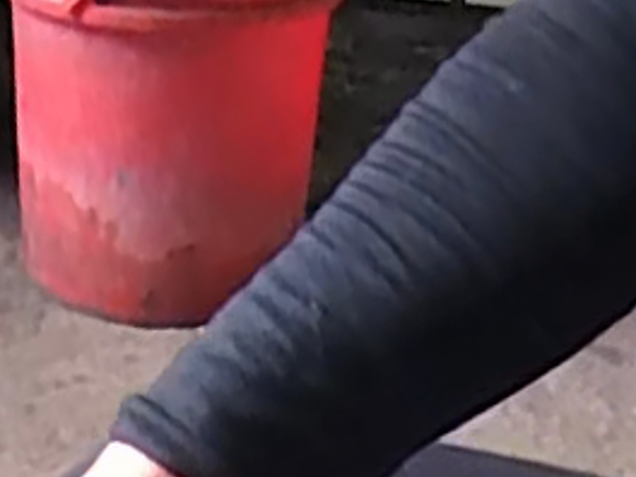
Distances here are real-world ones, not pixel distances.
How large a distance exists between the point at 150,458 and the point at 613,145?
148mm

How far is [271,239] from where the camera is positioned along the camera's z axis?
131.8cm

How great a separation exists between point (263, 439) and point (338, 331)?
3.3 cm

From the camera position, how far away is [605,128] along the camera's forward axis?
36.5 centimetres

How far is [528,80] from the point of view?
0.362 meters

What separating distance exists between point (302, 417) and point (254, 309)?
0.030m

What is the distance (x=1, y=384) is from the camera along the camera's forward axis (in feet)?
3.719

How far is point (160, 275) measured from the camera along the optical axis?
3.970ft

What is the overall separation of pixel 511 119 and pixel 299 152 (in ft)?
3.090

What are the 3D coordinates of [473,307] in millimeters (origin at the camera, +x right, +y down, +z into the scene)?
(40, 17, 358)

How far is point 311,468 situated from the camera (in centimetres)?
33.9

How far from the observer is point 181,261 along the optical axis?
1.208m

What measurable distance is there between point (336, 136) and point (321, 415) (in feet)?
6.166

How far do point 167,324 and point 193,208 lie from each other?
0.107m

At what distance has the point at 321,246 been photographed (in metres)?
0.349

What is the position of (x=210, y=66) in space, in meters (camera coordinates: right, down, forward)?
(-0.091, -0.146, 1.151)

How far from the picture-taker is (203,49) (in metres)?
1.131

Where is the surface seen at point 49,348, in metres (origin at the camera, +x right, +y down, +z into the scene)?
(-0.240, 0.098, 1.215)
